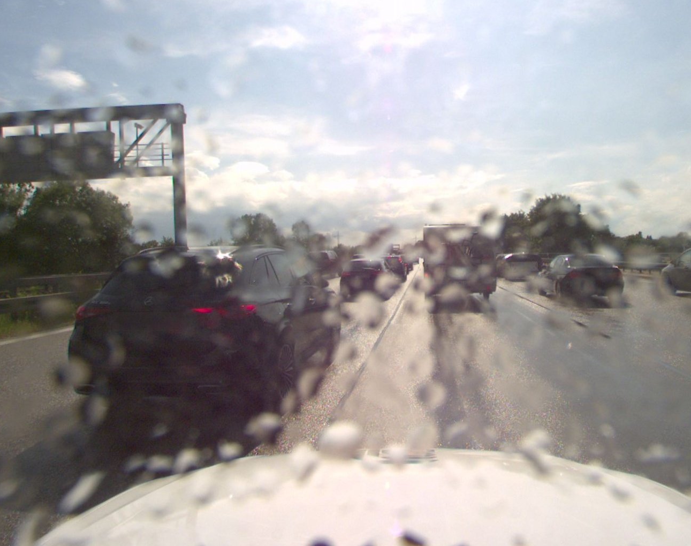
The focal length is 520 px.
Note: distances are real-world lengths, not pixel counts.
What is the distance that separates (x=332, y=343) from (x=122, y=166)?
18968 mm

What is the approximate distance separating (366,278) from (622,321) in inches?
345

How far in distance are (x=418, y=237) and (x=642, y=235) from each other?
52462 millimetres

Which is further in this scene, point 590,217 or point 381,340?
point 590,217

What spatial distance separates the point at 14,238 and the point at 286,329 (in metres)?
47.1

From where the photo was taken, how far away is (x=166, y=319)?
14.3 feet

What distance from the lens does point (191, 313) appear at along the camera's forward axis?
4444 mm

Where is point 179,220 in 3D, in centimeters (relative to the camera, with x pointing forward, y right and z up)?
(2226, -682, 218)

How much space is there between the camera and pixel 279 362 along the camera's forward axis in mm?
5126

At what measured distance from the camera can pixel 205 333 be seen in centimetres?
438

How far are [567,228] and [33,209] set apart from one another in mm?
57023

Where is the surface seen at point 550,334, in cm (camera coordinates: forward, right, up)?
(914, 374, -110)

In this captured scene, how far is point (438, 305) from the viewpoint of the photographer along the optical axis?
1518 cm

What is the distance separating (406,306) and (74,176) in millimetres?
15931

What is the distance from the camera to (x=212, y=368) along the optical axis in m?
4.31

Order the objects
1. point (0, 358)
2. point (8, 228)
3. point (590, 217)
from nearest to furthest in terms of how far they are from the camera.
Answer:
point (0, 358)
point (8, 228)
point (590, 217)

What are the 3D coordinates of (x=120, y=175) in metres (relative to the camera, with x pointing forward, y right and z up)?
(22.50, -9.33, 4.07)

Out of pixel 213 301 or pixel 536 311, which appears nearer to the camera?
pixel 213 301

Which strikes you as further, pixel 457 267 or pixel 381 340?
pixel 457 267

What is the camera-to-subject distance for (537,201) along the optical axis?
223 ft

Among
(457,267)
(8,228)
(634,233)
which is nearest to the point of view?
(457,267)

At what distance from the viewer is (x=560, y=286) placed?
14.9m

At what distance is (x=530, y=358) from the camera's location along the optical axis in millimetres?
7261
